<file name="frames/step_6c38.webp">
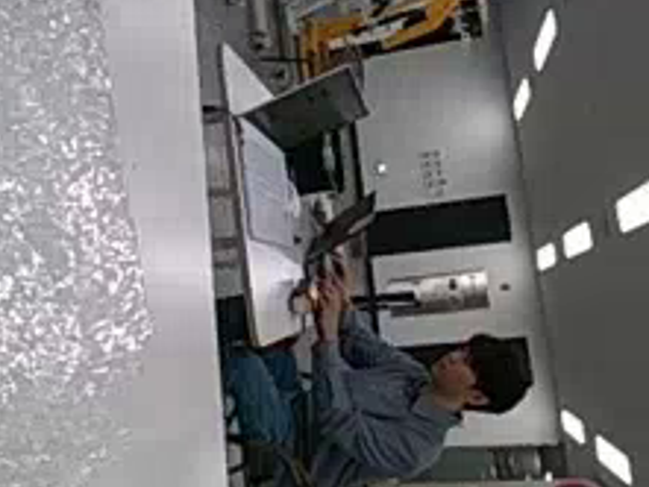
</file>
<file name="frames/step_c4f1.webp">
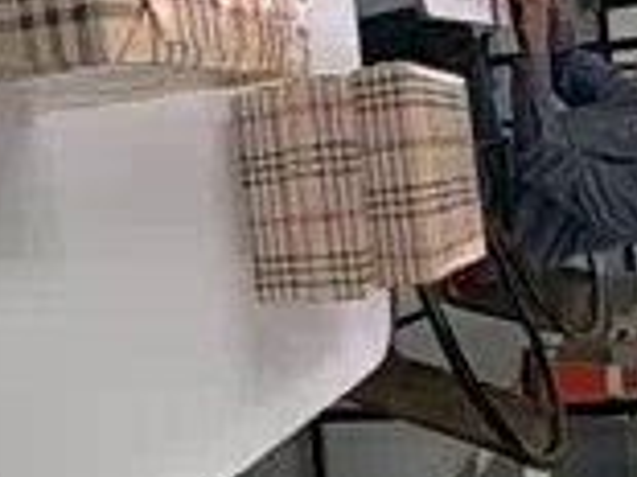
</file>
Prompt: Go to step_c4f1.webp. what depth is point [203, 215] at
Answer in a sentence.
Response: Point [203, 215] appears at a camera distance of 0.42 metres.

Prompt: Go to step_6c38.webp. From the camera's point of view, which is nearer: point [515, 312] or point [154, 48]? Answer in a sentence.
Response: Of point [154, 48] and point [515, 312], the one nearer the lens is point [154, 48].

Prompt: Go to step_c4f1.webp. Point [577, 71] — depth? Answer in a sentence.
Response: The distance between the lens and point [577, 71] is 2.03 metres.

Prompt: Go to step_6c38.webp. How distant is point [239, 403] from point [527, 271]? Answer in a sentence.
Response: Point [239, 403] lies at a distance from point [527, 271] of about 8.13 metres.

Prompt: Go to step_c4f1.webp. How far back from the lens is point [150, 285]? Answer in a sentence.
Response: From where the picture was taken, point [150, 285] is about 0.38 metres away.

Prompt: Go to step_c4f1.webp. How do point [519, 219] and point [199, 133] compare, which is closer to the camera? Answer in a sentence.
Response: Point [519, 219] and point [199, 133] differ in depth, and the closer of them is point [199, 133].

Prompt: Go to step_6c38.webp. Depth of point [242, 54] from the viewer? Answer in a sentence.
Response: The depth of point [242, 54] is 4.18 metres.

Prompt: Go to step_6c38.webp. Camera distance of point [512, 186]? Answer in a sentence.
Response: The distance from the camera to point [512, 186] is 9.32 metres.

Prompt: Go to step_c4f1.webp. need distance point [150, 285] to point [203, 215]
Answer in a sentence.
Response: Point [150, 285] and point [203, 215] are 0.05 metres apart.

